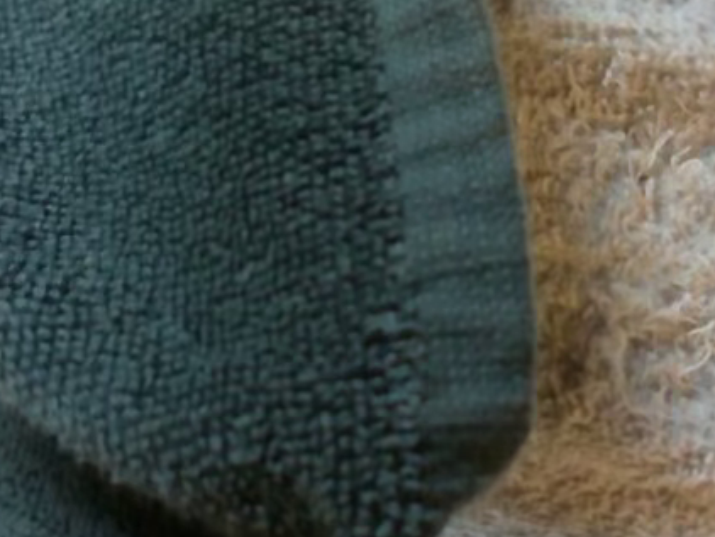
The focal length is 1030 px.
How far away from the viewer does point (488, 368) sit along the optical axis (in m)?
0.141

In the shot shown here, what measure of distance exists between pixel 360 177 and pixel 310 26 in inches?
0.93

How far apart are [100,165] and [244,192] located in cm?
2.3

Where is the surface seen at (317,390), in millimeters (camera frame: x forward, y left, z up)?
(130, 5, -16)

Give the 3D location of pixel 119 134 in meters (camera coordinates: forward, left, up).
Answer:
(0.152, 0.035, 0.020)

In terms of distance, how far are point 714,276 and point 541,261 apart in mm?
32

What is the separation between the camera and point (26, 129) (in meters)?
0.154

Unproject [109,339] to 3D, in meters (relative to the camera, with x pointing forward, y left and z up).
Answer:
(0.144, 0.035, -0.010)

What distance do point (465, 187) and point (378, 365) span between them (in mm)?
29

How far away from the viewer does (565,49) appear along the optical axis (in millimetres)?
173

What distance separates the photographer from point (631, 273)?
0.176 metres

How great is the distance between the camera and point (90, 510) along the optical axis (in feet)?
0.474

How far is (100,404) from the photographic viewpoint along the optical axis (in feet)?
0.457

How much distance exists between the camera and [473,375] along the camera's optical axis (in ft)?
0.457

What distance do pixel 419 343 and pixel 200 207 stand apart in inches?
1.49

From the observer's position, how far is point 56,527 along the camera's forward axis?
14.9 centimetres

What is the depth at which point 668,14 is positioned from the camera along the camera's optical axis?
6.72 inches

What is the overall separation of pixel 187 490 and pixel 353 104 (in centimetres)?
5.8
